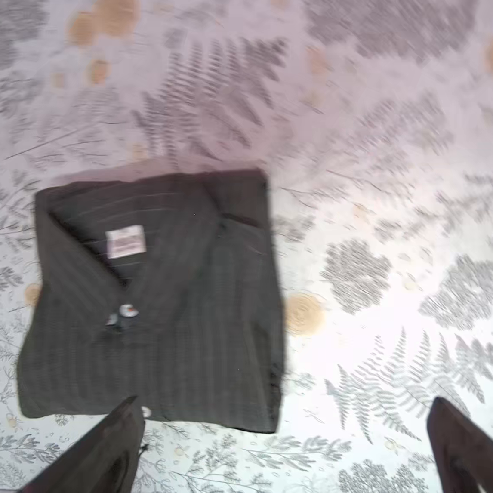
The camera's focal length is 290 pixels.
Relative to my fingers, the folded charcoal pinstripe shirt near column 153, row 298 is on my left.
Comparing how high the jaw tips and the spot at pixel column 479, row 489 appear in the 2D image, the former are higher.
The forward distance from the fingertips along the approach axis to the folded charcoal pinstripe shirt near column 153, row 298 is 0.134 metres.
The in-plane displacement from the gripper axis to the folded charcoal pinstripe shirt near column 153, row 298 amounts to 0.106 metres left and 0.053 metres down.
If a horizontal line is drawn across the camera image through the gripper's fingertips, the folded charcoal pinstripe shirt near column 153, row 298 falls above it.
